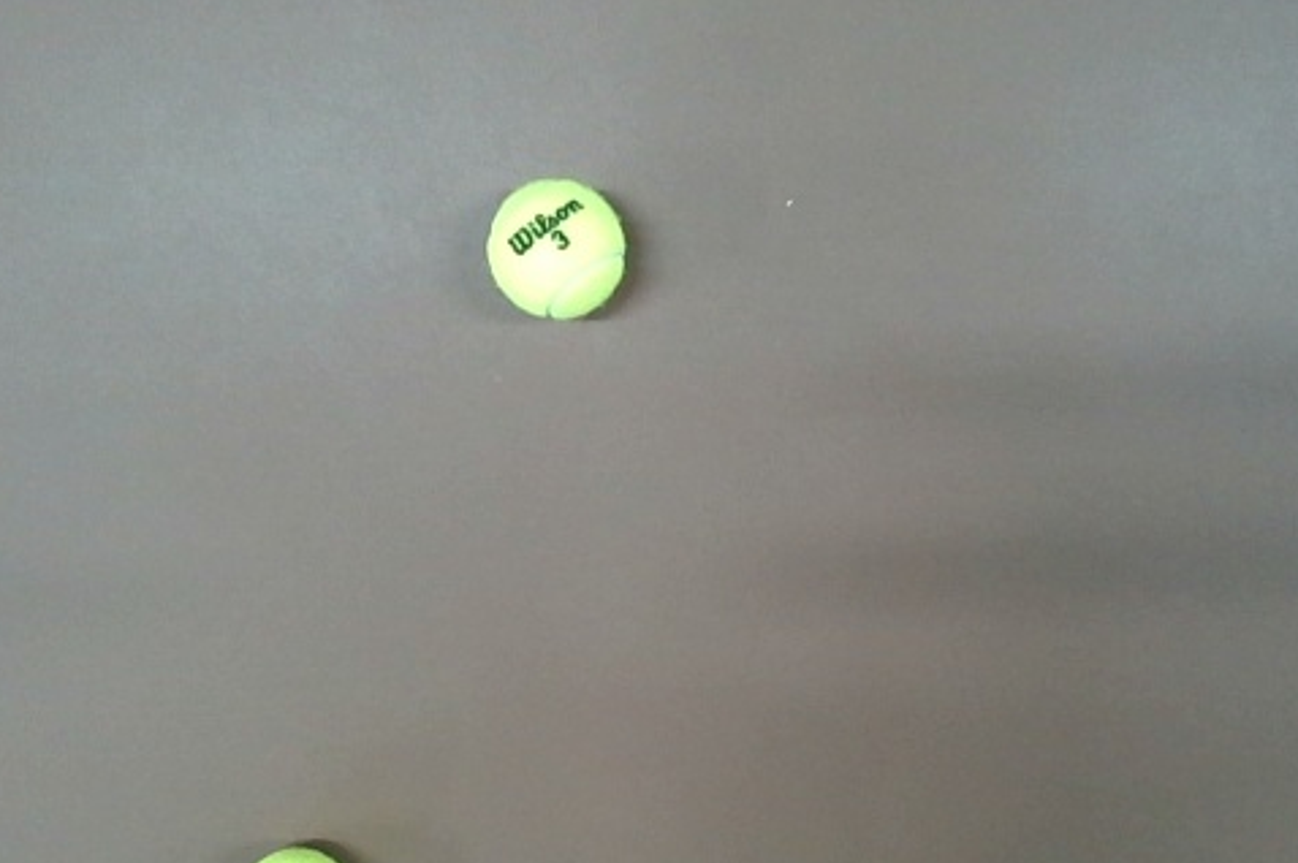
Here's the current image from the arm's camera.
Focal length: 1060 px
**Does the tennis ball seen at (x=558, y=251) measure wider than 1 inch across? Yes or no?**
yes

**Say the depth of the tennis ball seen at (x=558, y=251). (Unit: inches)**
about 20 inches

